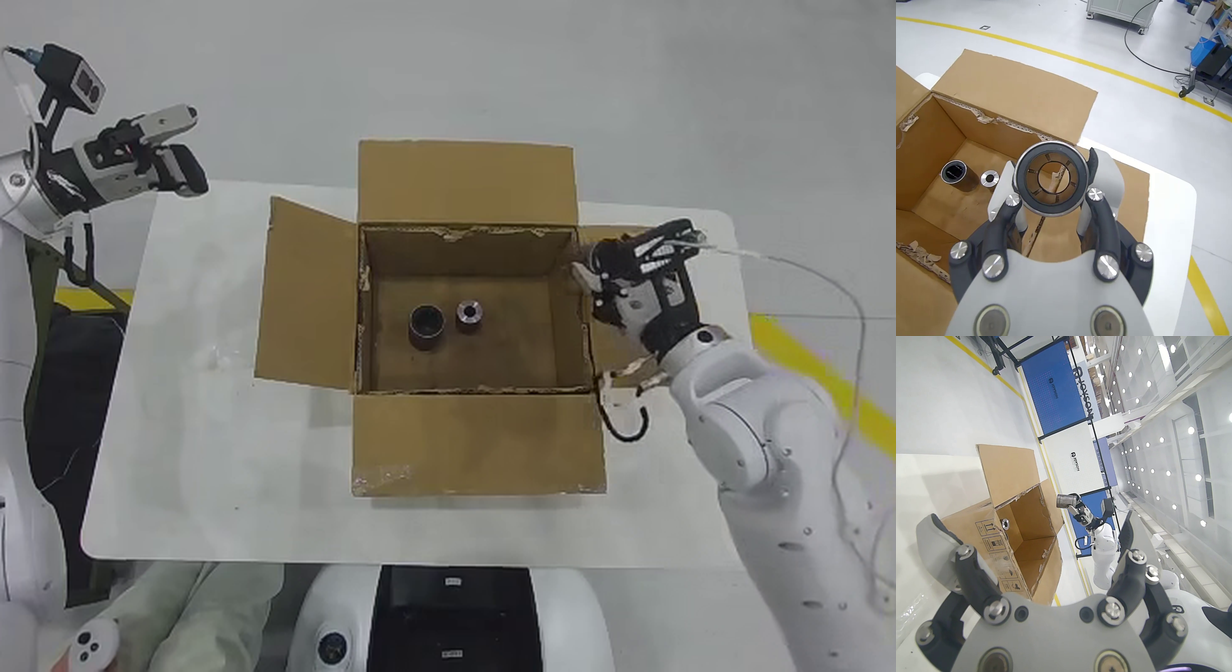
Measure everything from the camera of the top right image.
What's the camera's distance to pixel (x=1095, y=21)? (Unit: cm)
217.6 centimetres
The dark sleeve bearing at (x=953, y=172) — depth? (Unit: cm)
30.8 centimetres
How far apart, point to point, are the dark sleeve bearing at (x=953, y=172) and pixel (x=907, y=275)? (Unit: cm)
20.4 centimetres
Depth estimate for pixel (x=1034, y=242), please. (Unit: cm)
19.0 centimetres
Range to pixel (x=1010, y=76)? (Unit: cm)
26.9 centimetres
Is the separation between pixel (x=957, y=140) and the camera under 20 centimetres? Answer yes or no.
no
